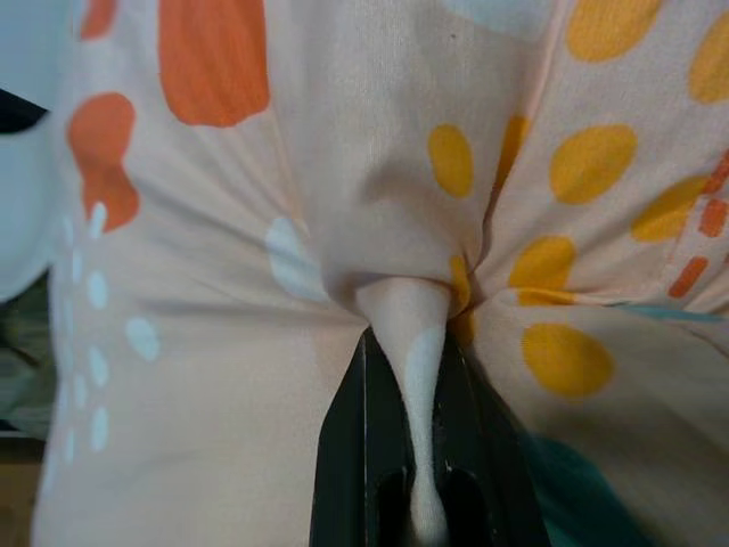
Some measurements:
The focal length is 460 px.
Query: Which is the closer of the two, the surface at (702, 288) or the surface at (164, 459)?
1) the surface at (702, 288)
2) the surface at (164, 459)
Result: 1
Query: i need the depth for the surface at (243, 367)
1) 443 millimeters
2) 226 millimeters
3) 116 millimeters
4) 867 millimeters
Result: 3
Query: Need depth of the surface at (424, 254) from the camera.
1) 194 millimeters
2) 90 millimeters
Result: 2
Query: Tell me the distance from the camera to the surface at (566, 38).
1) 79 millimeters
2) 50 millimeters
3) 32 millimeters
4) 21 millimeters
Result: 1
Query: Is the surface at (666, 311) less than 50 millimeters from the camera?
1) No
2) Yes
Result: 1
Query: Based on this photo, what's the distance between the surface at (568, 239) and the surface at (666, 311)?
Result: 22 millimeters
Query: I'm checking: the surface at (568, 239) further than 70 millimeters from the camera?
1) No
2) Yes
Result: 2
